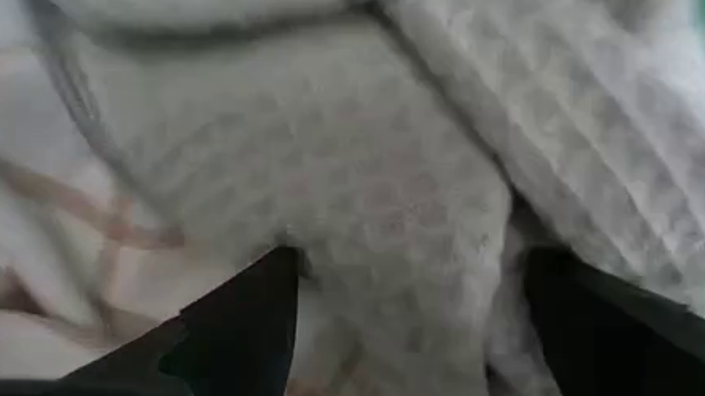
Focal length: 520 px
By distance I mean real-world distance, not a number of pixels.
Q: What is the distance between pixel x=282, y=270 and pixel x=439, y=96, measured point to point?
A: 44 millimeters
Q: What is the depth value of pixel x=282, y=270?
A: 95 millimeters
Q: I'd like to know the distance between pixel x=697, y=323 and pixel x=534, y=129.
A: 40 millimeters
